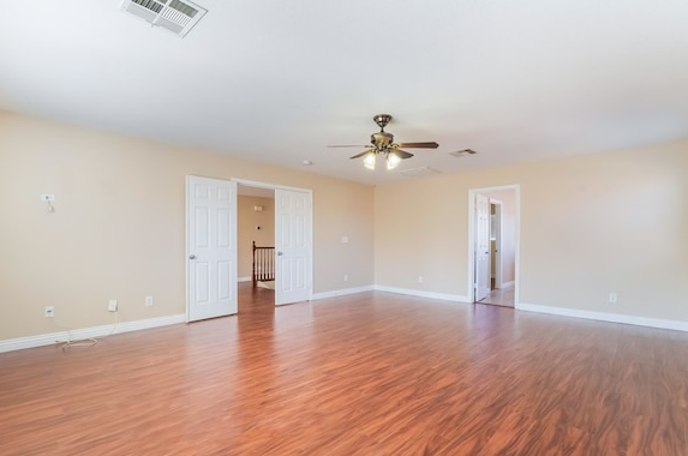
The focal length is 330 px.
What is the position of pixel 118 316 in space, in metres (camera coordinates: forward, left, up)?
(4.22, 3.01, -1.18)

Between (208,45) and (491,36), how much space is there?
1.96 metres

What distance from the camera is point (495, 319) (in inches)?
205

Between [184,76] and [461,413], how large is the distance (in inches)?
137

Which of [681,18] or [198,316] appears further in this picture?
[198,316]

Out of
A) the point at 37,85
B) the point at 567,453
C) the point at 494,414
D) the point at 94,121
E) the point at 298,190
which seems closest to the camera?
the point at 567,453

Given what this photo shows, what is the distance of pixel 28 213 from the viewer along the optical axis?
3.63 meters

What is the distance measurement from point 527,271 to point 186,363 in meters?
5.55

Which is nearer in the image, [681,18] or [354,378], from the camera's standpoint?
[681,18]

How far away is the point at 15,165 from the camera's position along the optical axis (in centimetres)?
357

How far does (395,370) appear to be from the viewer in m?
3.15

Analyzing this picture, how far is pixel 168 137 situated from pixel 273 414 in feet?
12.7

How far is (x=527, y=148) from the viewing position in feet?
16.3

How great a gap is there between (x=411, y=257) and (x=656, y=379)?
4.75 meters

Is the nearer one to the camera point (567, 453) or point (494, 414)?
point (567, 453)

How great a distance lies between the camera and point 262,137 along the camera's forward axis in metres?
4.41

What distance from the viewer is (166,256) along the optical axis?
4.69m

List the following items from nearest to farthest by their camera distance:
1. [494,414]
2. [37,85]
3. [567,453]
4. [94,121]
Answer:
[567,453] → [494,414] → [37,85] → [94,121]

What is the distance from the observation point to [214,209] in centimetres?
517

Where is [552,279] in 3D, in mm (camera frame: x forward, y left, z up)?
(5637, -3523, -872)

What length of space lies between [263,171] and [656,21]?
5.09m

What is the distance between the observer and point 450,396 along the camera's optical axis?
103 inches

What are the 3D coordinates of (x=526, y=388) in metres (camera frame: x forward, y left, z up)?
(2.81, -1.55, -1.37)
